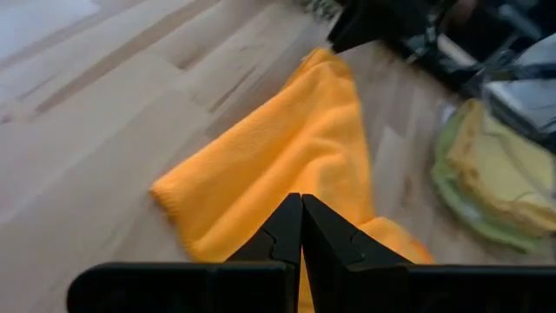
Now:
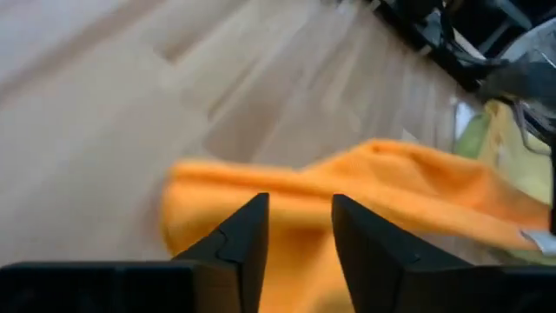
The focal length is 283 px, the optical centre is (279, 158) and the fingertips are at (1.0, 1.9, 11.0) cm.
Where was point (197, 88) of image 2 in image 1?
[203, 90]
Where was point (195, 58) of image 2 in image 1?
[202, 67]
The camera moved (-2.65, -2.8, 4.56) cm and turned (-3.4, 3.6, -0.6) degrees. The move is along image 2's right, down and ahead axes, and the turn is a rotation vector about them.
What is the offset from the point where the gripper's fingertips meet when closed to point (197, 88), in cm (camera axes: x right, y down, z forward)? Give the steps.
Match in image 1: (203, 90)
Lens distortion: small
Without the rotation = (203, 90) rotated by (3.4, -3.6, 0.6) degrees = (183, 70)
Disparity in y = 70 - 88 = -18 px
Pixels from centre = 70 - 158 = -88 px
Depth = (focal length × move down - pixels from centre × move ahead) / disparity = (283 × (-2.8) - (-88) × 4.56) / (-18) = (-792.4 - (-401.28)) / (-18) = -391.12 / (-18) = 21.7 cm
Right of the camera = (x - centre x) × depth / focal length = (197 - 279) × 21.7 / 283 = -6.3 cm
Down from the camera = (y - centre y) × depth / focal length = (88 - 158) × 21.7 / 283 = -5.4 cm
Offset = (right, down, depth) - fingertips = (-6.3, -5.4, 21.7) - (1.0, 1.9, 11.0) = (-7.3, -7.3, 10.7) cm
Between the fingers? no
